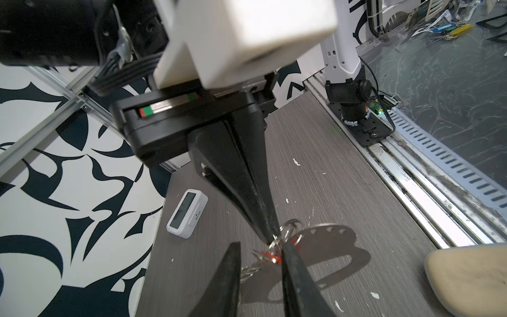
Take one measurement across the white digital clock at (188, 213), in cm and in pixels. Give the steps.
Physical size ≈ 8.6 cm
Opposite edges: (176, 206), (198, 219)
Apparent size = √((198 − 176)² + (219 − 206)²) = 26 px
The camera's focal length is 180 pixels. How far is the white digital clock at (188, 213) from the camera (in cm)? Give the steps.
Depth = focal length × physical size / apparent size = 180 × 8.6 / 26 = 59.5 cm
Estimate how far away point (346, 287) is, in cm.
30.4
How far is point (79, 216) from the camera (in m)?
0.51
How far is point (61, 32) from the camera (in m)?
0.10
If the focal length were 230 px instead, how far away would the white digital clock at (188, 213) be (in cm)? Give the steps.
Depth = focal length × physical size / apparent size = 230 × 8.6 / 26 = 76.1 cm
